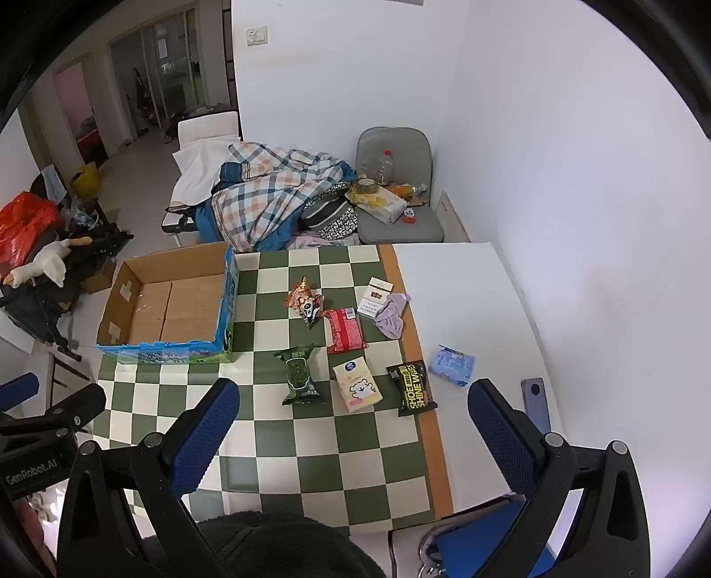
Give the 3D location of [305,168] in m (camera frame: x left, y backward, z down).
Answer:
(0.219, -1.154, -0.621)

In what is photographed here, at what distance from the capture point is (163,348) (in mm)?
426

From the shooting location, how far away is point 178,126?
1045mm

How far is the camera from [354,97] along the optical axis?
969 mm

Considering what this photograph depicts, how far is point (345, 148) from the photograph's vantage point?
3.913ft

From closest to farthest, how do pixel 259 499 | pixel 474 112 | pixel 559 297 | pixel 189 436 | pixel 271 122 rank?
pixel 189 436 → pixel 259 499 → pixel 559 297 → pixel 474 112 → pixel 271 122

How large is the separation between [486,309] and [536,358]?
0.193m

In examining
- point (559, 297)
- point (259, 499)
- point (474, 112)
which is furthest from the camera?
point (474, 112)

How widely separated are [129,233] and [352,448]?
2.366 m

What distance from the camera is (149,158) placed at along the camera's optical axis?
2.340 m

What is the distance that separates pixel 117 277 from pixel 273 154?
92.8 cm

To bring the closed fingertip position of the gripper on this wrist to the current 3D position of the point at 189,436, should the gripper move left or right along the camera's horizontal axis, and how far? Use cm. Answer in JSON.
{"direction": "left", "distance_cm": 5.4}

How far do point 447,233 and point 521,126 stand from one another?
0.643 meters

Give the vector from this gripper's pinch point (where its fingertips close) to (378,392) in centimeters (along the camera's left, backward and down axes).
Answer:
(-4.7, -35.7, 12.9)

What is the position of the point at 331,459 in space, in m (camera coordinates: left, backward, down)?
(0.039, -0.447, 0.288)

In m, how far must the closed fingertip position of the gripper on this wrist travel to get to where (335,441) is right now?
0.405

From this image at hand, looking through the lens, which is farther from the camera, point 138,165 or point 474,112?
point 138,165

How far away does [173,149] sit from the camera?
2.434 meters

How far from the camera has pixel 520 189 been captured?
651 millimetres

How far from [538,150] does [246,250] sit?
1.210 metres

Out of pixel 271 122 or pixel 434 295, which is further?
pixel 271 122

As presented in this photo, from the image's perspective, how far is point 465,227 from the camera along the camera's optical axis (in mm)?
1027

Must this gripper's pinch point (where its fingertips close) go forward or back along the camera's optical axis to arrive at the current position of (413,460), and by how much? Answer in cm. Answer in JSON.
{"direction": "forward", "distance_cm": 32.4}

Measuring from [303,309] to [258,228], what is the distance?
69.2 centimetres

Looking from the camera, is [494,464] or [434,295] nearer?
[494,464]

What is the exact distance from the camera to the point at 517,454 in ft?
0.220

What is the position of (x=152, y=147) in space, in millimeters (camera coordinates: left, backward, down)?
(2705, -2515, -2086)
